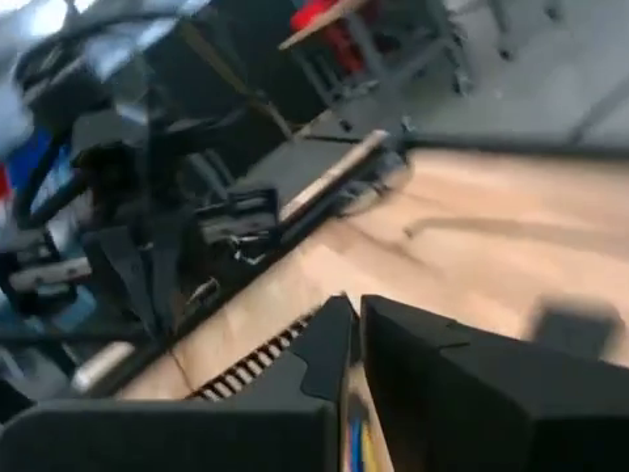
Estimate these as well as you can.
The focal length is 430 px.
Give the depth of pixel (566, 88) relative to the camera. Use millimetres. Approximately 2331 millimetres
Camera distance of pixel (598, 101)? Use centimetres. Approximately 206.1 centimetres
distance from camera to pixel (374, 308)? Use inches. Approximately 3.7 inches
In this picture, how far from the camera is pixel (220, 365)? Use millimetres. Approximately 540 millimetres
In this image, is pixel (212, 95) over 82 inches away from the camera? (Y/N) Y
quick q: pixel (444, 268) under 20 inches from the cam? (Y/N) Y
